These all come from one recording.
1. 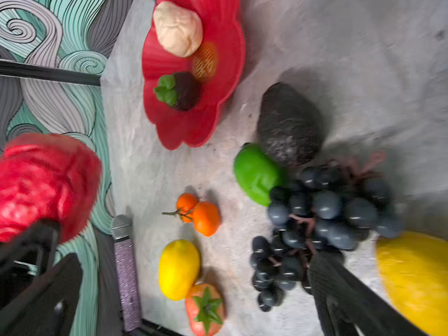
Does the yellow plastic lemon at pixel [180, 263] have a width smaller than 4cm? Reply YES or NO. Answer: NO
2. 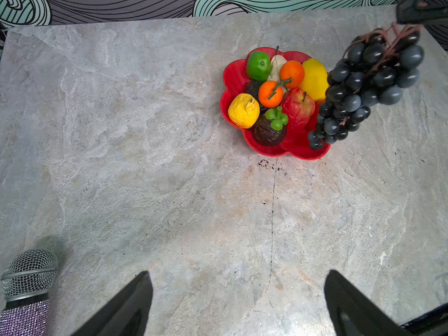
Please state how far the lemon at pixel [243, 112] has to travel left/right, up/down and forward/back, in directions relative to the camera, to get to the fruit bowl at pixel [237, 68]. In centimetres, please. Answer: left: 1.0cm; up: 10.5cm; forward: 7.4cm
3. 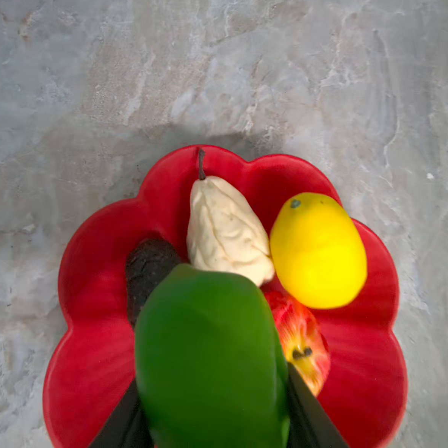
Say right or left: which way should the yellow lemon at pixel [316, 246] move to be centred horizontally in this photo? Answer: left
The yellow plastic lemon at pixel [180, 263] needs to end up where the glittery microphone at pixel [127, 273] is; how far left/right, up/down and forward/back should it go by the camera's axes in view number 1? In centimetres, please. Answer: left: 14.3cm; down: 14.0cm; forward: 22.3cm
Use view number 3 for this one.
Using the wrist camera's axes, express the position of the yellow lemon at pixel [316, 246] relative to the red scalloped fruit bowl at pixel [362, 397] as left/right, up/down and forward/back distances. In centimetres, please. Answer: left: 4.9cm; up: 11.0cm; back: 3.6cm
